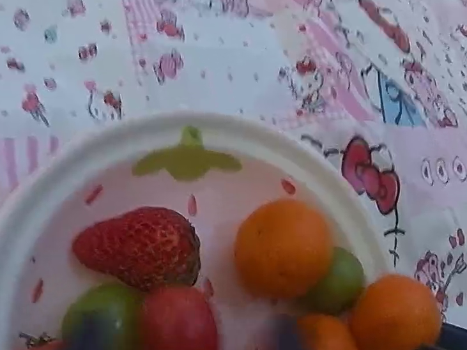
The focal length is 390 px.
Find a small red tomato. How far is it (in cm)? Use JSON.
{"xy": [179, 336], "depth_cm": 11.5}
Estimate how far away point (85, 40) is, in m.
0.17
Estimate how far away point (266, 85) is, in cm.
19.9
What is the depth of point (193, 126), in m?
0.17
